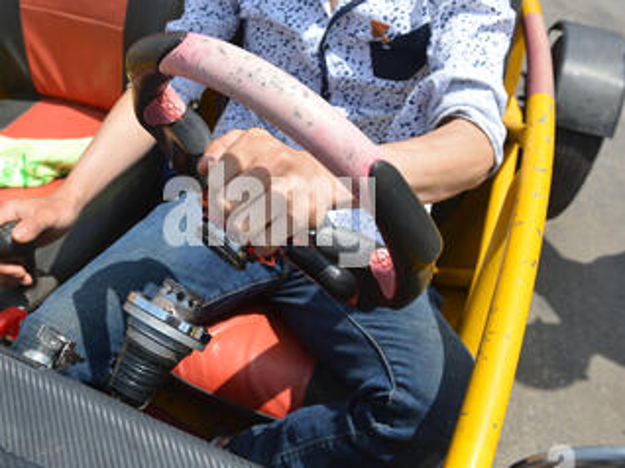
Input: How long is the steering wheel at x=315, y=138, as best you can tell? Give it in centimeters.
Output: 34.7 centimetres
